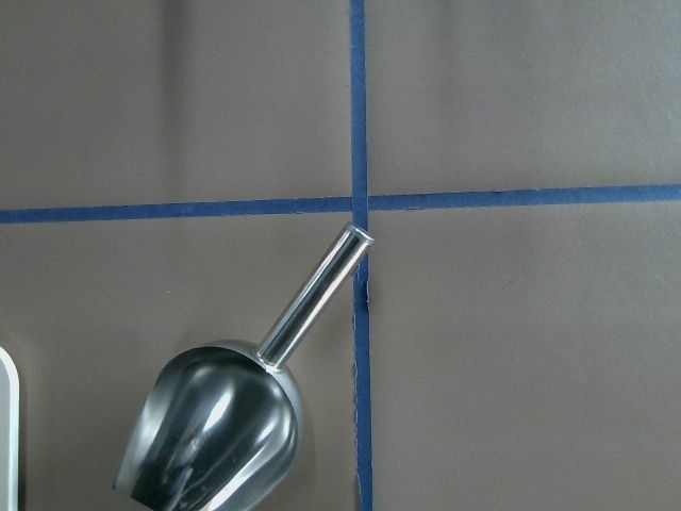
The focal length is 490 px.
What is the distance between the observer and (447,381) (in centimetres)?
31.8

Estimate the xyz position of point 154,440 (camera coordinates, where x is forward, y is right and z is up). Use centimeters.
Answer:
(30.6, -11.7, -11.6)

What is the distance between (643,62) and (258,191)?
0.858 ft

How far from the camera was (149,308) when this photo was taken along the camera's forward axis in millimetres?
343

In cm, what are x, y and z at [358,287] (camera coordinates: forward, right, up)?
(32.6, 1.1, -2.3)

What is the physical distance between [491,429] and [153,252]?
25.5 cm

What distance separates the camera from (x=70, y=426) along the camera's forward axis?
1.137 feet

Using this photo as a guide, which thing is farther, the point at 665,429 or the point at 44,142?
the point at 44,142

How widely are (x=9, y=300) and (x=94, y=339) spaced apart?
7.2 cm

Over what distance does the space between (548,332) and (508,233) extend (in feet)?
0.222

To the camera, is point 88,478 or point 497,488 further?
point 88,478

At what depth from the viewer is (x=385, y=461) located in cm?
32.1

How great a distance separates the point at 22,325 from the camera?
1.159 ft

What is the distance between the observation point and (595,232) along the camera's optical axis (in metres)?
0.311

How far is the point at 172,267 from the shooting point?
0.342m

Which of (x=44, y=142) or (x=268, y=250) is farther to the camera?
(x=44, y=142)

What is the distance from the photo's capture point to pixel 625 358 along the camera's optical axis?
306 millimetres

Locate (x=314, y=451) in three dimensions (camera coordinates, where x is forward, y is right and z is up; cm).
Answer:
(32.7, -1.8, -13.2)

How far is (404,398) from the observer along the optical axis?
321mm

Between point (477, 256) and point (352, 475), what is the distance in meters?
0.165

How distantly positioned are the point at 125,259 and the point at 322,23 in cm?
21.3
